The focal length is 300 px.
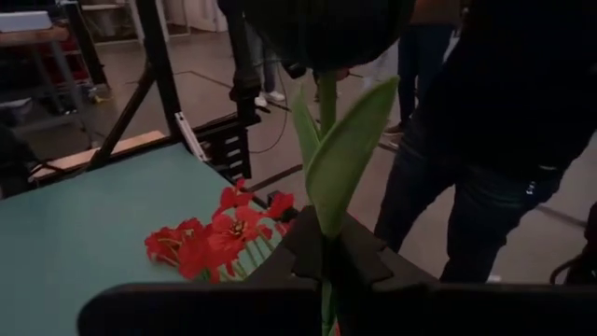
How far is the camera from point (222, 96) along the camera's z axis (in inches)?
142.89

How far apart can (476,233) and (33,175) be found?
1139 millimetres

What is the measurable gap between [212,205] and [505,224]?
741 mm

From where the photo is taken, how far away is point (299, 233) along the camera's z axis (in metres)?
0.08

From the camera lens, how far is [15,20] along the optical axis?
6.623 ft

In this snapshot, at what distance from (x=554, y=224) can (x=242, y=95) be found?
200.2 centimetres

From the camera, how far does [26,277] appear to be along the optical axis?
482 mm

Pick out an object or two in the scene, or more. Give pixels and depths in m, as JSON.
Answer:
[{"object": "green-stemmed flower", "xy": [340, 159], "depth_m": 0.084}]

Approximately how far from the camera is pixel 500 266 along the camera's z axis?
155.0 cm

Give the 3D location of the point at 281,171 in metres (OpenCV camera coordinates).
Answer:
(-0.151, 0.005, 2.388)

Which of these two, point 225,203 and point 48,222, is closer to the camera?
point 225,203

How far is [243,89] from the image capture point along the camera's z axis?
0.94 m

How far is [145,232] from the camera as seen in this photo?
1.857 ft

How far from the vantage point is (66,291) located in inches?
18.09

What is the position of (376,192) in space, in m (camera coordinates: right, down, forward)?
(0.541, 0.157, 2.152)

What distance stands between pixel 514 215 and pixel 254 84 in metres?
0.81

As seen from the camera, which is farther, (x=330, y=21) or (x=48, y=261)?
(x=48, y=261)

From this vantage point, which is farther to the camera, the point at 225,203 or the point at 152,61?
the point at 152,61
